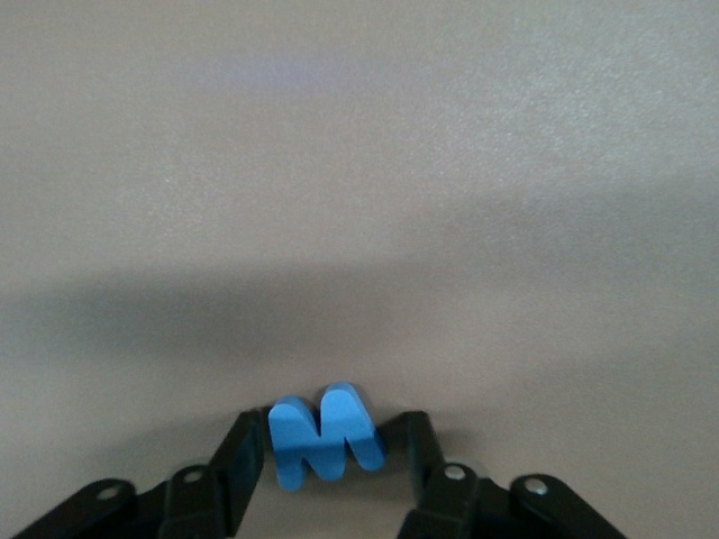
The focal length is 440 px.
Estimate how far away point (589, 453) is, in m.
0.150
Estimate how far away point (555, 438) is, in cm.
15.0
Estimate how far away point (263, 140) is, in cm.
14.4
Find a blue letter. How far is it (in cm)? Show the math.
Location: (300, 446)
Opposite edges: (273, 447), (372, 422)
Size in pixels = sqrt((372 - 273)^2 + (447 - 422)^2) = 102 px
True size: about 3.5 cm
Distance from the camera = focal length * true size / size in pixels = 440 * 3.5 / 102 = 15.1 cm
